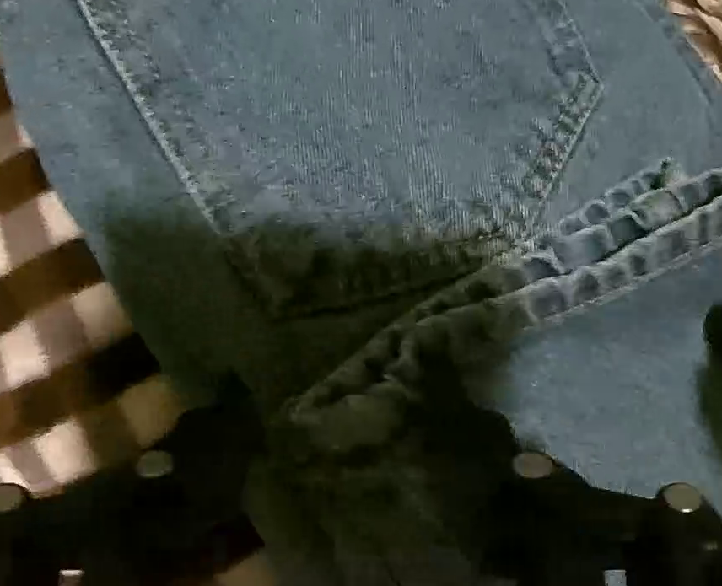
How far away does the surface at (62, 3) sit from the point where this was shot? Around 0.112 m.
How far away does the surface at (210, 137) sit from the point where this was shot? Around 0.125 m.
How far away does the surface at (686, 156) sit from the point where this was shot? Around 0.171 m.
How far away does the surface at (379, 214) sit from the point where this was shot? Around 0.137 m.
